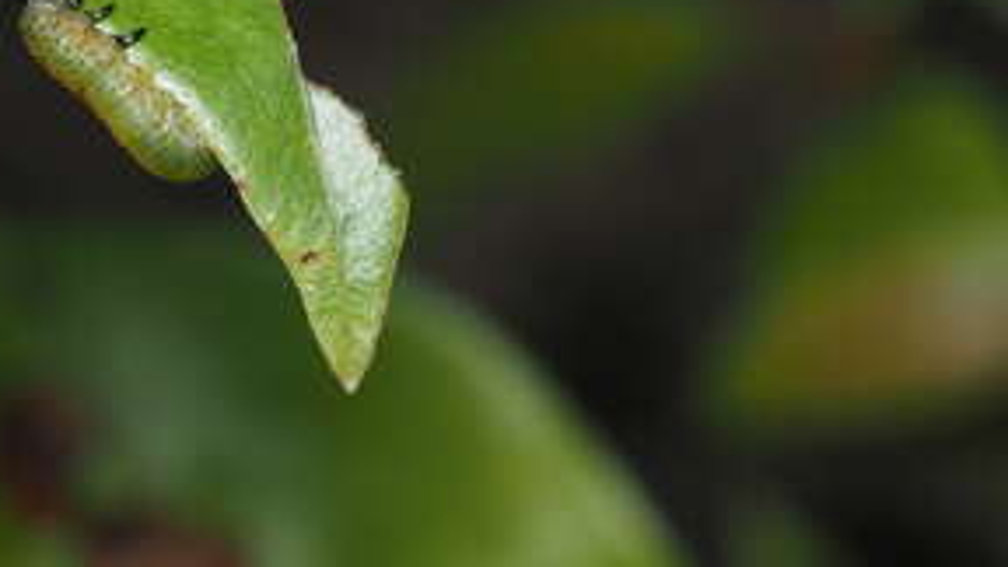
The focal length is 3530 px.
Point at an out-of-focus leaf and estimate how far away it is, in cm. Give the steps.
Position in the image: (558, 78)
Edge pixels: (397, 145), (729, 5)
Size in pixels = sqrt((729 - 397)^2 + (145 - 5)^2) = 360 px
Actual size: about 1.9 cm
Distance = focal length * actual size / size in pixels = 3530 * 1.9 / 360 = 18.6 cm
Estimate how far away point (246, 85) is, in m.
0.107
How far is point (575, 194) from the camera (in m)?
0.267
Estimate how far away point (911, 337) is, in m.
0.176
